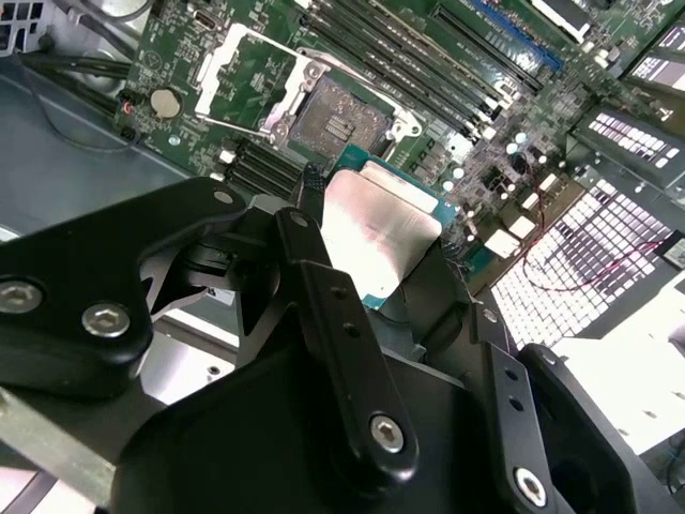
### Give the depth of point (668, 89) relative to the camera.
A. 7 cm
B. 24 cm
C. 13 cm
B

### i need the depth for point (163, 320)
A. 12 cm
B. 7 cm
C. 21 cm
C

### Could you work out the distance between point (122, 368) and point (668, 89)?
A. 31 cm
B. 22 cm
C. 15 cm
A

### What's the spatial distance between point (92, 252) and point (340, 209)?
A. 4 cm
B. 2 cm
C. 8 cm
C

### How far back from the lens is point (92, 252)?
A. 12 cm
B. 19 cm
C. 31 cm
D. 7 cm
D

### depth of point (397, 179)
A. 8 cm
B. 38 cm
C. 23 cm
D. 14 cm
D

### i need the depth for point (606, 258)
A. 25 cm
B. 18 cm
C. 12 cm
A

